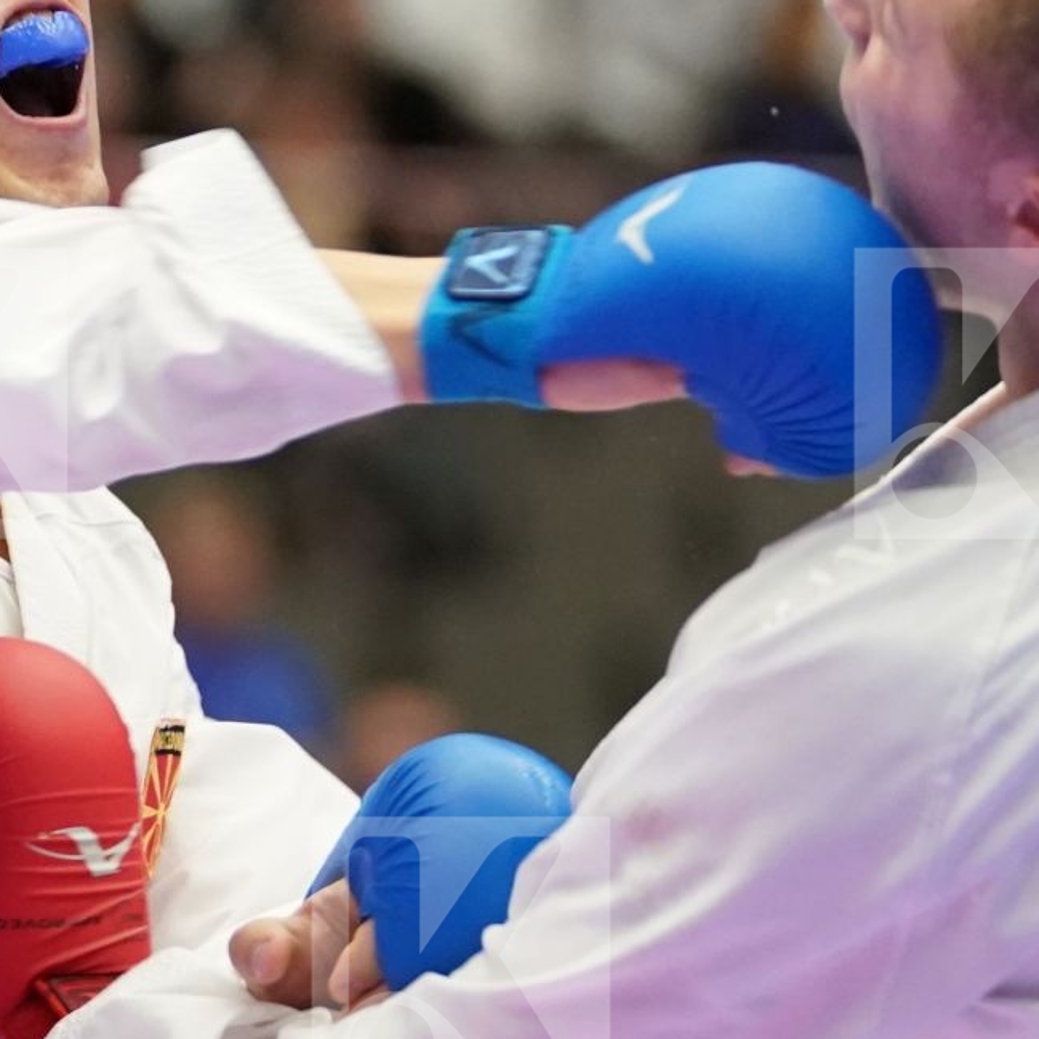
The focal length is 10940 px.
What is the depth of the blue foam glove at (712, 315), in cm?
456.0
